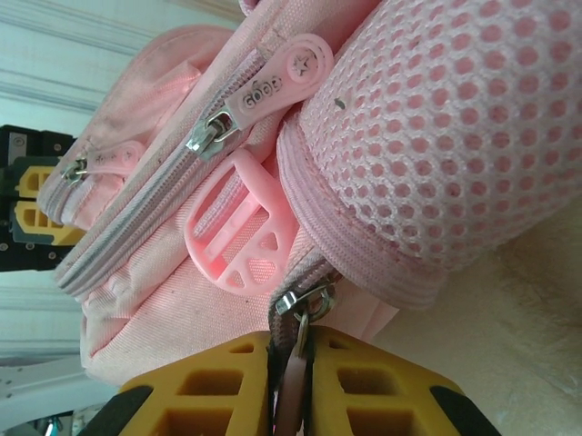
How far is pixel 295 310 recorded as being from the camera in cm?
8.1

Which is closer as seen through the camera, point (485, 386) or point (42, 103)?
point (485, 386)

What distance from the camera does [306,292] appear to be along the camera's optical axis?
0.260ft

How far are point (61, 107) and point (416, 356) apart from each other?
690 mm

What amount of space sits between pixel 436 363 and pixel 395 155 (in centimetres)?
18.7

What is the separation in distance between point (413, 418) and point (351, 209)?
0.126ft

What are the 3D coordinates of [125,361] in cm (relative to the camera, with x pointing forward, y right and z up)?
(13.4, -6.4, -5.5)

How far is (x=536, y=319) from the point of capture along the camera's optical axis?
0.16 metres

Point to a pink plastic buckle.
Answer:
(237,222)

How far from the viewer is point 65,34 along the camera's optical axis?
58.9cm

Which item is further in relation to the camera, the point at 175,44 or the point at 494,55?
the point at 175,44

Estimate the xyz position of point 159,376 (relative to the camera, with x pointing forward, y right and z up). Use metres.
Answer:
(0.067, -0.025, -0.030)

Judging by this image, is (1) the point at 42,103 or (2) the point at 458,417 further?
(1) the point at 42,103

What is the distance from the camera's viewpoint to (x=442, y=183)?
63mm

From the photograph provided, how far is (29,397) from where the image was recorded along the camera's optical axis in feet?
1.40

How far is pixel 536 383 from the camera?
0.15 meters

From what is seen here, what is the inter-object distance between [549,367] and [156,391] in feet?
0.54

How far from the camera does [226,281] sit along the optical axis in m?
0.10

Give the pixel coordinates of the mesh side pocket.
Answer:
(454,136)
